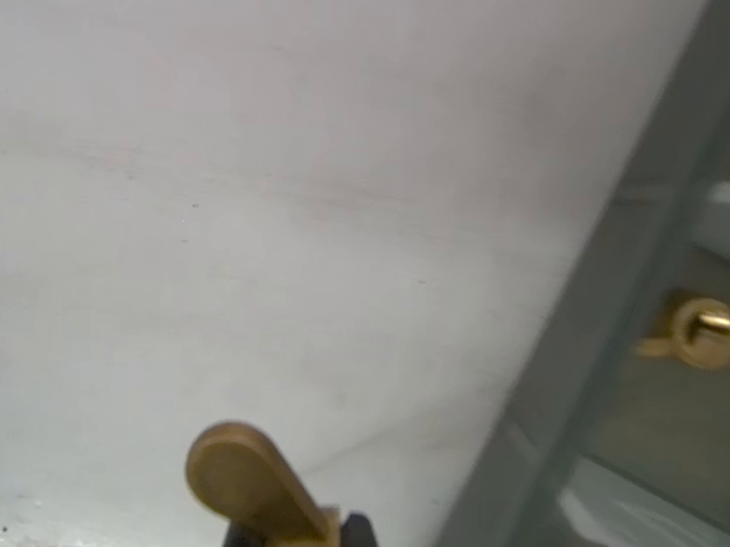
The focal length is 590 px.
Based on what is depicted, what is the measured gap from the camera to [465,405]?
0.179 meters

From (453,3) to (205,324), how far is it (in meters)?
0.114

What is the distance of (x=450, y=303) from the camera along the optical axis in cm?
17.6

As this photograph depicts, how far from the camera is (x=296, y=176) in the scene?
6.74 inches

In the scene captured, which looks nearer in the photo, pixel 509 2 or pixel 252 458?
pixel 252 458

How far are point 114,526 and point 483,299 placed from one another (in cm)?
13.0

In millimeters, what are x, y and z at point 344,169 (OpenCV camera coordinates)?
(-7, -29, 171)

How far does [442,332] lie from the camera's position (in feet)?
0.581

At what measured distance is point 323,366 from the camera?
0.581 ft

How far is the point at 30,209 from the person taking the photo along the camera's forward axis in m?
0.170

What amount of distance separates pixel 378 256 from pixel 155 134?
0.247ft

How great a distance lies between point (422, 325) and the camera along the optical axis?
0.177 m

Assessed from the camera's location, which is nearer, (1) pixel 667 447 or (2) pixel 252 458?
(2) pixel 252 458

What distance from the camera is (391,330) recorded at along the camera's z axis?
0.177 meters

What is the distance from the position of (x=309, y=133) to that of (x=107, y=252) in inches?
2.77

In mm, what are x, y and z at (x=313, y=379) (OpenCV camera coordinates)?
(-16, 29, 178)

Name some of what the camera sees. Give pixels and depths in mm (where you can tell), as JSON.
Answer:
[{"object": "grey organizer box", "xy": [563, 408]}, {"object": "brass-coloured winged nut", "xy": [267, 489], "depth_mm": 93}]
